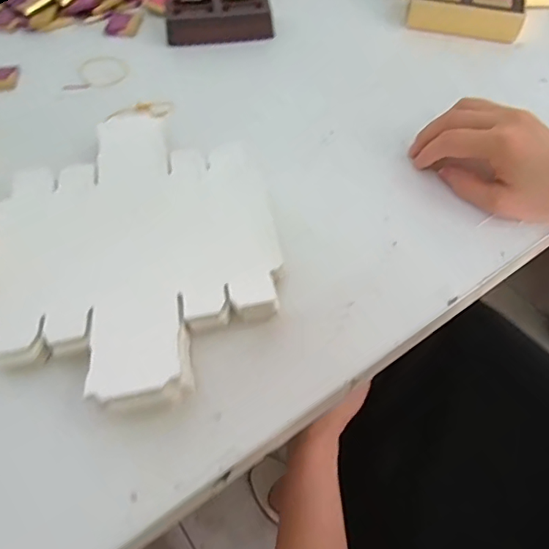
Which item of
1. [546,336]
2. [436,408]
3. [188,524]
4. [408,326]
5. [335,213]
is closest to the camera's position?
[408,326]

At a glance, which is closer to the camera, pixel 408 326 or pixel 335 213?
pixel 408 326

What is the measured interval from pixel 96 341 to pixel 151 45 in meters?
0.35

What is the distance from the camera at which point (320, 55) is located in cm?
52.4

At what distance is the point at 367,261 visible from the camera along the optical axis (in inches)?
14.24

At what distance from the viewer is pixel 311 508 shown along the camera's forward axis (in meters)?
0.37

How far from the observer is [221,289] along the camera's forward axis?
324mm

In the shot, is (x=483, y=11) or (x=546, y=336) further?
(x=546, y=336)

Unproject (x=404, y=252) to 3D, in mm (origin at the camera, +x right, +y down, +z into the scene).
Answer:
(94, -16, 367)

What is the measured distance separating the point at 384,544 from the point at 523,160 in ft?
1.11

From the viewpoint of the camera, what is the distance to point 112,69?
1.642 feet

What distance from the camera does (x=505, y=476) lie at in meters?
0.42

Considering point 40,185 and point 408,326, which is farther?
point 40,185

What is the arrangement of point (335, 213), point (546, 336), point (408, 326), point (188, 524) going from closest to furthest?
1. point (408, 326)
2. point (335, 213)
3. point (188, 524)
4. point (546, 336)

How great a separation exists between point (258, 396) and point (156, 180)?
0.609 feet

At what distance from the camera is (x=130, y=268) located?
34.0 cm

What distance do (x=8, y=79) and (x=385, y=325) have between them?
1.381 ft

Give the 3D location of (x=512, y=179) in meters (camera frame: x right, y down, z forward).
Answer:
(0.170, -0.068, 0.359)

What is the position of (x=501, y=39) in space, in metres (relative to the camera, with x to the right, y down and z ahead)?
(0.232, -0.239, 0.515)

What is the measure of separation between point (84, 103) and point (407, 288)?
331mm

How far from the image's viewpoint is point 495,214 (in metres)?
0.37

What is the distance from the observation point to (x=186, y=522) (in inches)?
36.07

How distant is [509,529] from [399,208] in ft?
0.91
